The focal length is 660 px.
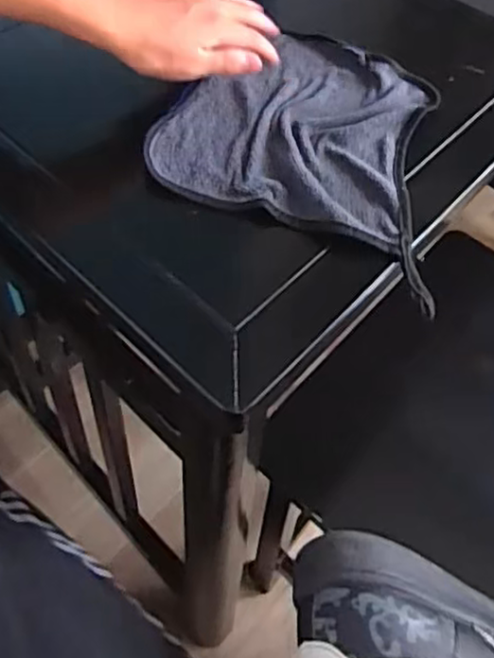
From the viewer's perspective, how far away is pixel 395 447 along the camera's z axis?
871 mm

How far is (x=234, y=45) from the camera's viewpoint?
0.485 m

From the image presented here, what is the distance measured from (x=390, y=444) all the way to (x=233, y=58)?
0.556 m

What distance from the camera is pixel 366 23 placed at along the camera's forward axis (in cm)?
67.3

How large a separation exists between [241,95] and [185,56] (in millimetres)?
68

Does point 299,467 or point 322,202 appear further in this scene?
point 299,467

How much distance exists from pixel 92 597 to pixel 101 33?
1.218 feet

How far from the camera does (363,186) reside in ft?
1.536

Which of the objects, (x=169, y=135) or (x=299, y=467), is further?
(x=299, y=467)

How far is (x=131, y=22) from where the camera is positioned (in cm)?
43.8

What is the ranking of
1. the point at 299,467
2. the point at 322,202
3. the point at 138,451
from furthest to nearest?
the point at 138,451 → the point at 299,467 → the point at 322,202

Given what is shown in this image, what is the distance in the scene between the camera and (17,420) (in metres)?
1.081

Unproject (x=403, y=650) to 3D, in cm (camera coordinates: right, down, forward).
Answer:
(8.3, 16.1, 39.9)

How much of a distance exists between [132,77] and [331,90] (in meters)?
0.184

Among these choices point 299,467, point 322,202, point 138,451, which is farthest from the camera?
point 138,451

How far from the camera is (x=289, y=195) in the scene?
452 mm

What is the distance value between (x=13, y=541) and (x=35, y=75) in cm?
36.5

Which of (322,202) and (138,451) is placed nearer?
(322,202)

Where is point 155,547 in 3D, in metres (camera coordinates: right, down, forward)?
(-0.114, 0.254, 0.917)

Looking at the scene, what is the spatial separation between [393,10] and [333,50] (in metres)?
0.164

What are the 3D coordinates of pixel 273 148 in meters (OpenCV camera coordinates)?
(0.019, -0.138, 0.478)

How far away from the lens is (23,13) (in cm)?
41.7

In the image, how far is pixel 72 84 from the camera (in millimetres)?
562
